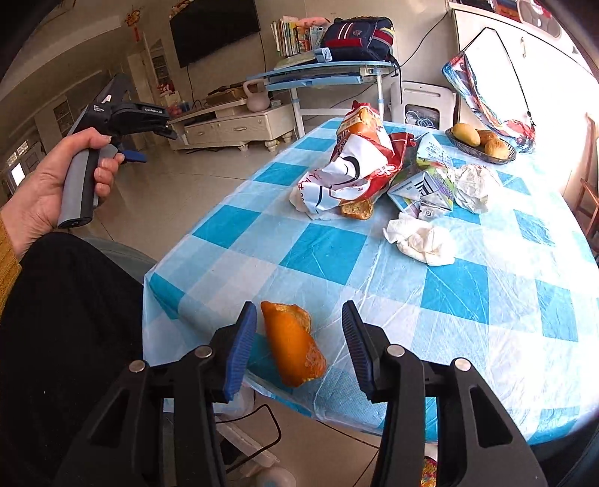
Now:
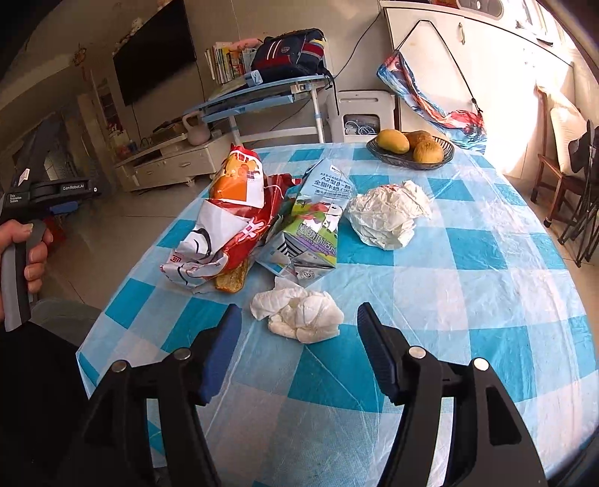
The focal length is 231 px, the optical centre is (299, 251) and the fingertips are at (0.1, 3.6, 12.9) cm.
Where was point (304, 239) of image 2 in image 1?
[437, 181]
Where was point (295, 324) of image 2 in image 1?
[423, 249]
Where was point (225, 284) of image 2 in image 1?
[353, 212]
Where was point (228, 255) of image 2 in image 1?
[370, 183]
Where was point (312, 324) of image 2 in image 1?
[438, 250]
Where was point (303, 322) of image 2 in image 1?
[431, 247]
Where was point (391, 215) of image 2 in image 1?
[481, 186]
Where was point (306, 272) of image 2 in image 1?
[428, 211]
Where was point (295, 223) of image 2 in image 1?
[431, 168]
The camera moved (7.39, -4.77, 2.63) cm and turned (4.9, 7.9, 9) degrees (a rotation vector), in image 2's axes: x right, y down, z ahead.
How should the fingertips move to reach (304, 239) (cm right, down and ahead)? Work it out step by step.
Match in image 1: (437, 181)
Lens distortion: too large to triangulate
Estimated depth ≈ 14.3 cm
Right of the camera = (x − centre x) × depth ÷ focal length = (304 − 299) × 14.3 ÷ 231 = 0.3 cm
Down from the camera = (y − centre y) × depth ÷ focal length = (239 − 251) × 14.3 ÷ 231 = -0.7 cm
Offset = (right, down, depth) − fingertips = (0.3, -0.7, 14.3) − (0.1, 3.6, 12.9) = (0.2, -4.3, 1.4) cm
Is that point where the fingertips would close? no
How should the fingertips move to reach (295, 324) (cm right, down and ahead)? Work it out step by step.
Match in image 1: (423, 249)
Lens distortion: too large to triangulate
Estimated depth ≈ 14.2 cm
Right of the camera ≈ -0.3 cm
Down from the camera ≈ 4.7 cm
Offset = (right, down, depth) − fingertips = (-0.3, 4.7, 14.2) − (0.1, 3.6, 12.9) = (-0.4, 1.1, 1.3) cm
Is that point where the fingertips would close? maybe
